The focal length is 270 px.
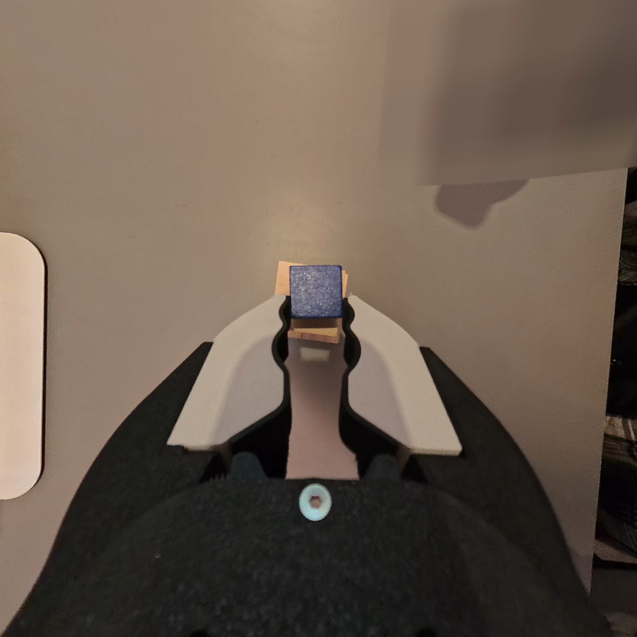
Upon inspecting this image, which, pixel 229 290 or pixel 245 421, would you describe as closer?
pixel 245 421

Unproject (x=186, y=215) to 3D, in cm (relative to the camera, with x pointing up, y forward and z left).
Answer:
(9.0, 23.3, 11.5)

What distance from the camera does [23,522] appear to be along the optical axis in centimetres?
23.5

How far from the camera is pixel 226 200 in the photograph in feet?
0.769

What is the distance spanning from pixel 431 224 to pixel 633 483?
1.066ft

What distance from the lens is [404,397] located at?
7.5cm

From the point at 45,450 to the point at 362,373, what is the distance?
1.020 feet

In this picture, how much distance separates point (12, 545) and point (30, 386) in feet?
0.475

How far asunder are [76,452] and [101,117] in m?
0.290

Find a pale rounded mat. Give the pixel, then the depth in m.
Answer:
(20, 365), 0.227 m

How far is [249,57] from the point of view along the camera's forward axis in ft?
0.757

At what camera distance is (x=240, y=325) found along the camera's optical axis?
0.101 metres

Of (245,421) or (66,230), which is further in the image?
(66,230)

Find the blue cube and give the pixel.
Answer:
(316, 291)

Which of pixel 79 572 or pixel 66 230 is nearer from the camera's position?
pixel 79 572

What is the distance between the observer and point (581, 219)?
0.251m

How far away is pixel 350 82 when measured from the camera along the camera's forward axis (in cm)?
23.6

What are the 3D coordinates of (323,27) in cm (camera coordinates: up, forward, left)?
(25.3, 23.3, -0.5)

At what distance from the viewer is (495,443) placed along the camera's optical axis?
64 mm
